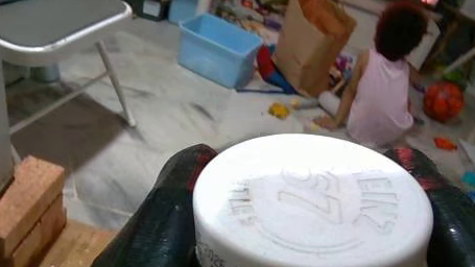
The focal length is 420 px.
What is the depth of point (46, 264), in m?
0.905
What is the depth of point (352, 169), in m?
0.071
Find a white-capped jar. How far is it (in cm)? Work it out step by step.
Position in the image: (314, 226)
Endpoints: (197, 249), (426, 249)
Apparent size = 426 - 197 = 229 px
Actual size: about 3.3 cm
Depth = focal length * actual size / apparent size = 420 * 3.3 / 229 = 6.1 cm
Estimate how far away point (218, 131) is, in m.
1.429
